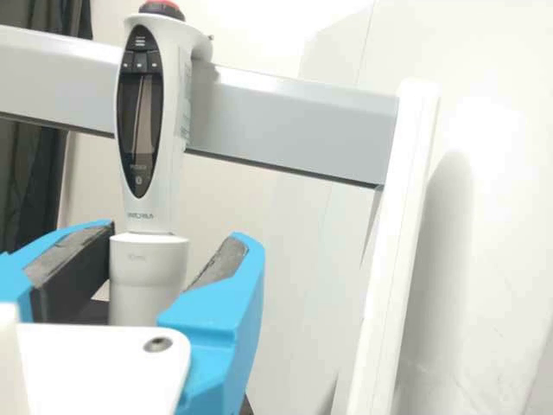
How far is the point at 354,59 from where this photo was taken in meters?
0.348

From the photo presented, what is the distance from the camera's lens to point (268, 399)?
0.405 m

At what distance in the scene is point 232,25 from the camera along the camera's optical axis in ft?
3.166

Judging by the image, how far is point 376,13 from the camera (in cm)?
32.7

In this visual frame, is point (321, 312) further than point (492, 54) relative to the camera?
Yes

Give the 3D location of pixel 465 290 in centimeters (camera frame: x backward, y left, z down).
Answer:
(-21.0, -10.2, 4.6)

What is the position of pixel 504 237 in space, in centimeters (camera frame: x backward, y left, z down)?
(-19.4, -11.4, 1.5)

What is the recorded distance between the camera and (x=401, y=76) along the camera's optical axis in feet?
0.932

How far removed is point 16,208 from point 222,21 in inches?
27.98

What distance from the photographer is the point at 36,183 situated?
99.0 centimetres

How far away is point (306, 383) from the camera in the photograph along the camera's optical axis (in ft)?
1.101

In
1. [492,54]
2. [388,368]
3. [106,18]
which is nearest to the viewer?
[388,368]

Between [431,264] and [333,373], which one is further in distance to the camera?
[333,373]

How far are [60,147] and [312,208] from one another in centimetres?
88.4

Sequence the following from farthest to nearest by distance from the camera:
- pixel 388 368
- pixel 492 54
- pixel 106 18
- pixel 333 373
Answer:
pixel 106 18
pixel 333 373
pixel 492 54
pixel 388 368

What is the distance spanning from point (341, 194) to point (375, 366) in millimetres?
171

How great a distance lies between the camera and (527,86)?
194 millimetres

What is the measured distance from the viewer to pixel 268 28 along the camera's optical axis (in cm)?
95.5

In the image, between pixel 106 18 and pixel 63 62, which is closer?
pixel 63 62

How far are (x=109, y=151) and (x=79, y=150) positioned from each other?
85mm

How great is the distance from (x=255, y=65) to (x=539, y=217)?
890 millimetres

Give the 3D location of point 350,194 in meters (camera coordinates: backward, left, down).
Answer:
(-0.318, -0.059, -0.011)

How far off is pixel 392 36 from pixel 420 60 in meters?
0.046
